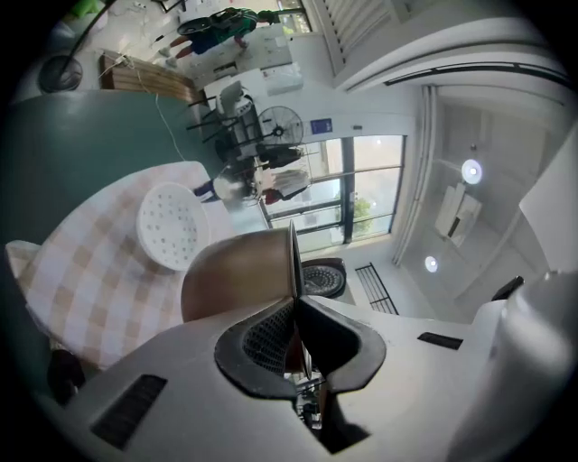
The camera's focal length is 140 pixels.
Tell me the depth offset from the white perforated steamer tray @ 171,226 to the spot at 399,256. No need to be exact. 4.3 m
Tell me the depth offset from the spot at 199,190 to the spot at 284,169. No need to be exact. 2.7 m
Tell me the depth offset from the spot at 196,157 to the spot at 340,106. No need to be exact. 0.8 m
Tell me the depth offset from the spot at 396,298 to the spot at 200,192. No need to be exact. -3.5 m
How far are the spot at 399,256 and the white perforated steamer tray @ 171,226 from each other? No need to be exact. 6.3 m
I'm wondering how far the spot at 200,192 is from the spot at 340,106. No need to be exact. 3.2 m
